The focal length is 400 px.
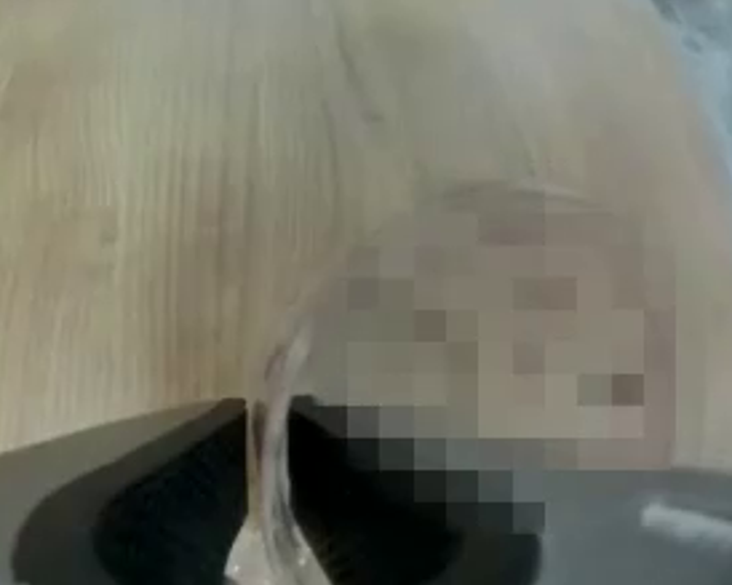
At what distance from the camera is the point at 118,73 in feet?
0.403

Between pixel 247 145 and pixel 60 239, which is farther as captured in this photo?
pixel 247 145

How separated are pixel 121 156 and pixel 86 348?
7.1cm

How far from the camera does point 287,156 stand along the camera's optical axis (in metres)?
0.144

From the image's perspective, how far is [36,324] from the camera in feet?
0.359

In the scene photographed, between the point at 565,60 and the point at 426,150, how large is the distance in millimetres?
120

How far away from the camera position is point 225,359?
13.1 centimetres

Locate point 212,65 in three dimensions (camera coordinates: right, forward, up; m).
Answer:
(-0.059, 0.136, 0.091)

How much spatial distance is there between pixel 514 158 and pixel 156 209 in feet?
0.504

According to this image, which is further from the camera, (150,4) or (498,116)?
(498,116)

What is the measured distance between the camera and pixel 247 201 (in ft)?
0.450

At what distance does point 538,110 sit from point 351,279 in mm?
132

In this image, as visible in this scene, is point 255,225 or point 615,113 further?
point 615,113

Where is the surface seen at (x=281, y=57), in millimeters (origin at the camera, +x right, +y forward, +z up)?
(-32, 147, 98)

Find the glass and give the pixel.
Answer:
(271,396)

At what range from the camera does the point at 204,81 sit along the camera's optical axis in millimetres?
135

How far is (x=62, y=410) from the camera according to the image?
4.39 inches

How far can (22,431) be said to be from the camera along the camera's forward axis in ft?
0.347
